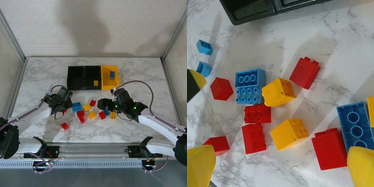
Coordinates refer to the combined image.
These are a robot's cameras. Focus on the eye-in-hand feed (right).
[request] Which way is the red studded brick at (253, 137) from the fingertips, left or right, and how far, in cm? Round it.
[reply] 5 centimeters left
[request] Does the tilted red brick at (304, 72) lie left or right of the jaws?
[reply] right
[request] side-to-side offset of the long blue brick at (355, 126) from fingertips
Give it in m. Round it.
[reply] 0.08 meters right
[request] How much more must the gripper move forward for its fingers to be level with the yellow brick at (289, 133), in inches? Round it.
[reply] roughly 4 inches
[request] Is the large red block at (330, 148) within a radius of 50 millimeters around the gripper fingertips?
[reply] no
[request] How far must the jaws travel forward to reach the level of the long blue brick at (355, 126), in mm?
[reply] roughly 73 millimeters
